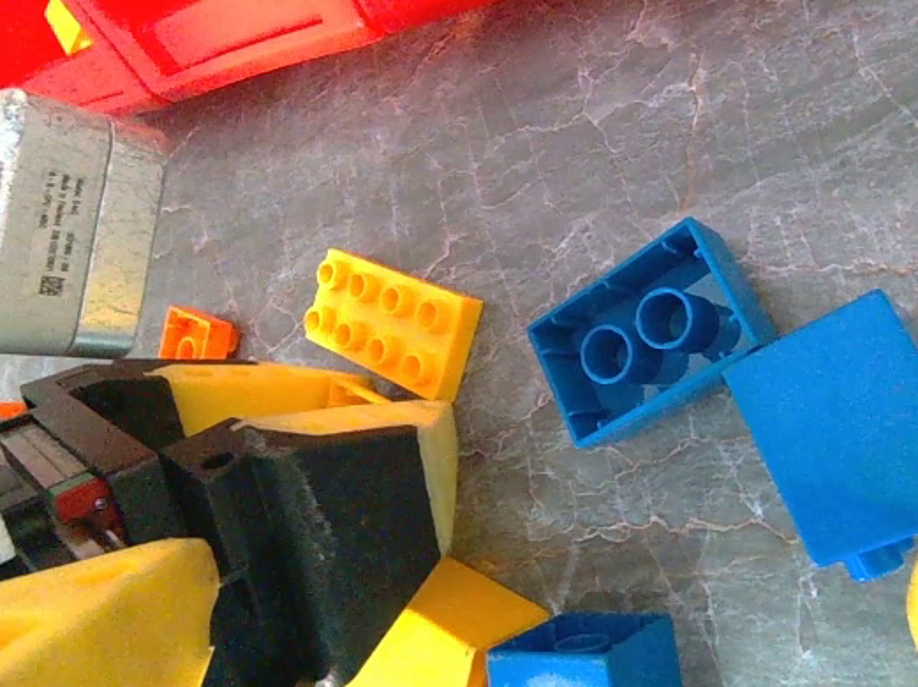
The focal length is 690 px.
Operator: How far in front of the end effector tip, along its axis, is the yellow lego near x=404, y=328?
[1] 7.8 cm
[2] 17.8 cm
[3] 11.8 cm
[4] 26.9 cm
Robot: 3
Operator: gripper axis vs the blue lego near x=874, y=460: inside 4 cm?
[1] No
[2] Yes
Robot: 1
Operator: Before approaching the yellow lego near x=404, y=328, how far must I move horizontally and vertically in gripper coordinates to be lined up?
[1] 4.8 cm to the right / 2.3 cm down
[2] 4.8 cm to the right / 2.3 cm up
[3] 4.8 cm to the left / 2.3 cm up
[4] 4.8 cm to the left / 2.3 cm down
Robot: 4
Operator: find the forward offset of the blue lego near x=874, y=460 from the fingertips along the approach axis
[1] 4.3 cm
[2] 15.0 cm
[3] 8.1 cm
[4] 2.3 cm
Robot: 4
